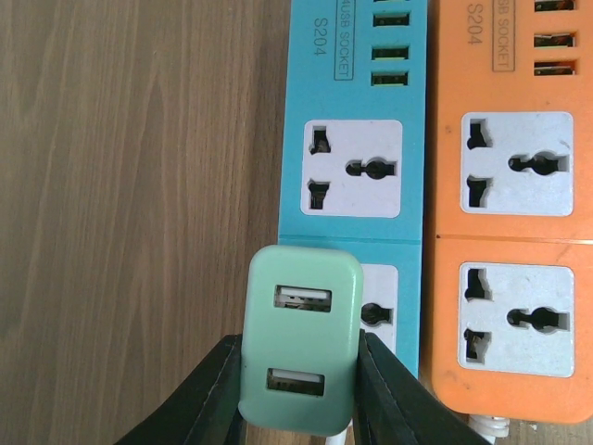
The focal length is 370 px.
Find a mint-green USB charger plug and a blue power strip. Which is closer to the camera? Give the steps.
Mint-green USB charger plug: pixel (299, 349), depth ≈ 7.8 cm
Blue power strip: pixel (357, 53), depth ≈ 12.8 cm
Compare the depths: 7.8 < 12.8
Closer to the camera: mint-green USB charger plug
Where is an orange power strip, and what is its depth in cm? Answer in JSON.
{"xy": [511, 324], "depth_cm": 11.4}
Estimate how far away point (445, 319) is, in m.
0.117
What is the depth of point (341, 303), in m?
0.077
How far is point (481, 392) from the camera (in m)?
0.113
